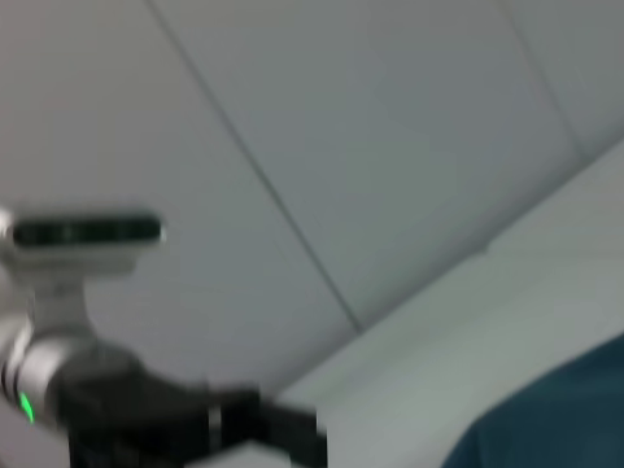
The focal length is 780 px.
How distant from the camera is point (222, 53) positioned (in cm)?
89.4

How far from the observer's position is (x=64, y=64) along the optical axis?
83.2 centimetres

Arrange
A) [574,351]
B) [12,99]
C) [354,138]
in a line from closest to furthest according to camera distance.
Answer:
[574,351] → [12,99] → [354,138]

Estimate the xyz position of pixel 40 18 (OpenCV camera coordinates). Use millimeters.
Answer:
(-272, -217, 823)

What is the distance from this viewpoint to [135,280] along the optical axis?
2.852 feet

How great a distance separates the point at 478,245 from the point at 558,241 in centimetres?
17.3

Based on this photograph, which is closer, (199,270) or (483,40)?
(199,270)

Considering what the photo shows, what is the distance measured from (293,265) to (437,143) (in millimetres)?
248

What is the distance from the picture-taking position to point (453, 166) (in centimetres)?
101.1

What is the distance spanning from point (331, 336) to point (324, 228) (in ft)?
0.437

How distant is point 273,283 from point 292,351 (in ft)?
0.289

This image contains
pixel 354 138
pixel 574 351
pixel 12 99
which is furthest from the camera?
pixel 354 138

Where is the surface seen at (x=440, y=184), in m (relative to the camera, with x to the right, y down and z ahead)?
(0.165, -0.063, 1.004)

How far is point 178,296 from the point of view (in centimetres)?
88.7

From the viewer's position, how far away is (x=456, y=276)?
96.7 cm

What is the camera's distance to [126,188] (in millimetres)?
858

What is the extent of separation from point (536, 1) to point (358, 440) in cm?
66.2

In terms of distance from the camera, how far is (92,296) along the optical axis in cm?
85.5

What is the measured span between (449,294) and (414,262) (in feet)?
0.290

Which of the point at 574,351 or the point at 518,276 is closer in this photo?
the point at 574,351

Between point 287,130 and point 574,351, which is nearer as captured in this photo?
point 574,351

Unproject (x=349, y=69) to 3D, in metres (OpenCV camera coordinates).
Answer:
(0.046, -0.198, 0.954)

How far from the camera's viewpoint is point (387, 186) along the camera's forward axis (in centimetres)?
97.5
